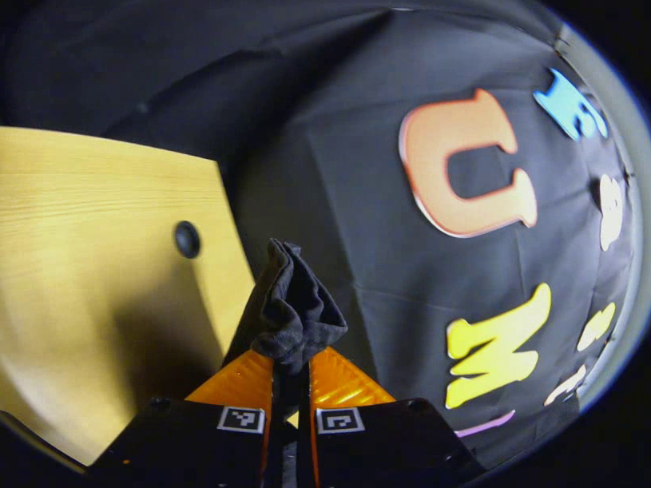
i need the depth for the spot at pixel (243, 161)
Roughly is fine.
44 cm
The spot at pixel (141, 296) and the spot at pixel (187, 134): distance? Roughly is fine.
42 cm
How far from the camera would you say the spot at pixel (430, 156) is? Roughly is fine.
40 cm
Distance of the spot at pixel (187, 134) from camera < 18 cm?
nope
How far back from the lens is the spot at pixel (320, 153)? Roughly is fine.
41 cm
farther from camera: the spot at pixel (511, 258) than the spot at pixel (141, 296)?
yep
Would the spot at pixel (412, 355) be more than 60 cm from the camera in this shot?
nope
